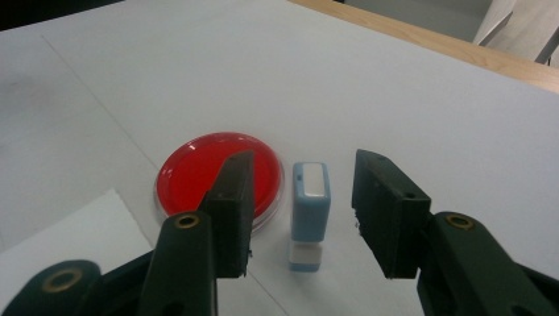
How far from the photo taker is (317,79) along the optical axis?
275 mm

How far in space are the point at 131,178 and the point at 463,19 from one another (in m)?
1.612

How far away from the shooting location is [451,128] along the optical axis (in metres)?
0.224

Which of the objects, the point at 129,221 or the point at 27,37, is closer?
the point at 129,221

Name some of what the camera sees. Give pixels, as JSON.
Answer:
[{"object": "standing blue stamp", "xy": [310, 213]}]

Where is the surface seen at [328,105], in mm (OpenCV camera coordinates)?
(43, -45, 247)

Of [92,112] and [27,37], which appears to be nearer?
[92,112]

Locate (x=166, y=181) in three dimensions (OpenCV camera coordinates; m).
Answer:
(-0.069, 0.014, 0.175)

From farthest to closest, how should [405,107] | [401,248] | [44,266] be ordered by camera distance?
[405,107]
[44,266]
[401,248]

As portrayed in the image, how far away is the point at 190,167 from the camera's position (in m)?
0.183

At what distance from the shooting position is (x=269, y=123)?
0.233 metres

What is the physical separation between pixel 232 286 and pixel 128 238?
6.9 centimetres

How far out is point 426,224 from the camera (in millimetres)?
71

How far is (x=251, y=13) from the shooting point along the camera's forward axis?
1.281 feet

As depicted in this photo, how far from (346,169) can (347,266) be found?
6.9cm

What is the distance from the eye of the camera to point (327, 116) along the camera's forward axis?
0.238 meters

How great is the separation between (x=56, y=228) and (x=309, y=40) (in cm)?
29.6

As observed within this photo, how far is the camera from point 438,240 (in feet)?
0.212
